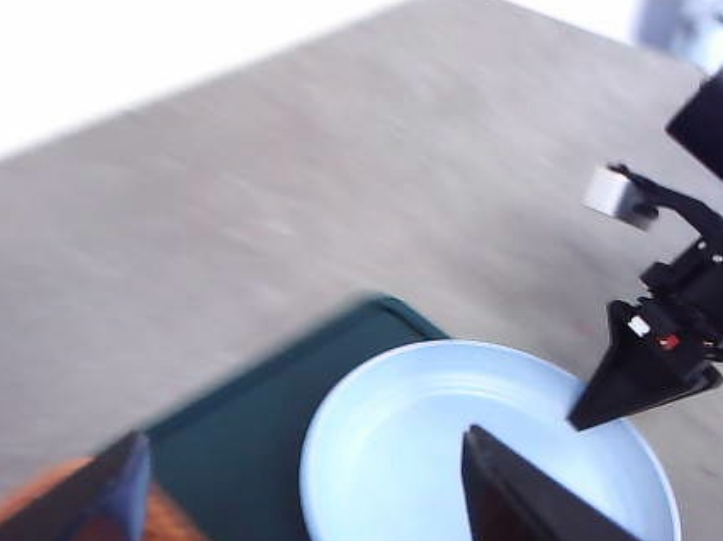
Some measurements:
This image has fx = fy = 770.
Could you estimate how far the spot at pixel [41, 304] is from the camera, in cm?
61 cm
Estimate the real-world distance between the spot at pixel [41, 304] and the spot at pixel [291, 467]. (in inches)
10 in
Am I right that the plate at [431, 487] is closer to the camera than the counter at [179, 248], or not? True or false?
true
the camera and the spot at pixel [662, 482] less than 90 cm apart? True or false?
true
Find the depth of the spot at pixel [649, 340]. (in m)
0.45 m
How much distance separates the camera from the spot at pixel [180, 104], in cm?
85 cm
